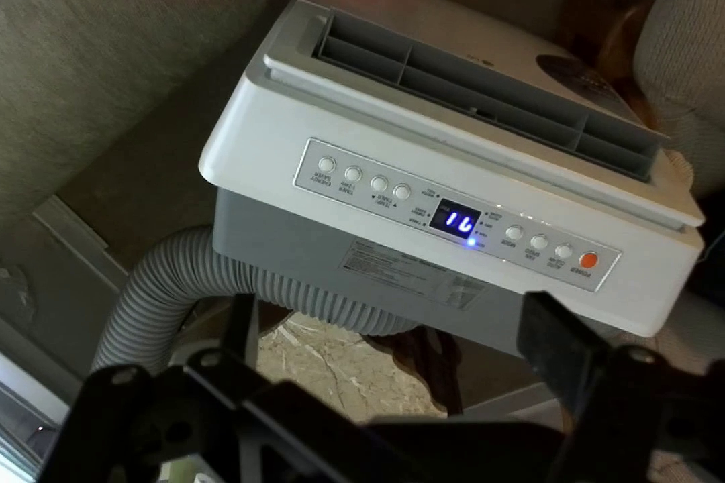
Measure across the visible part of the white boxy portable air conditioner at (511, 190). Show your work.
Actual span: about 45.5 cm
Edges: (234, 92), (698, 257)
Span in the image = sqrt((698 - 234)^2 + (257 - 92)^2) = 492 px
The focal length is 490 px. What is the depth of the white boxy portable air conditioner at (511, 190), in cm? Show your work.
Distance = focal length * actual span / span in the image = 490 * 45.5 / 492 = 45.3 cm
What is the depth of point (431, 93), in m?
0.48
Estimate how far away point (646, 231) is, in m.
0.45
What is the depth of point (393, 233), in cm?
46.9
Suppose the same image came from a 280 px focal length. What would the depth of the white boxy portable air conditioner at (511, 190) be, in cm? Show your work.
Distance = focal length * actual span / span in the image = 280 * 45.5 / 492 = 25.9 cm
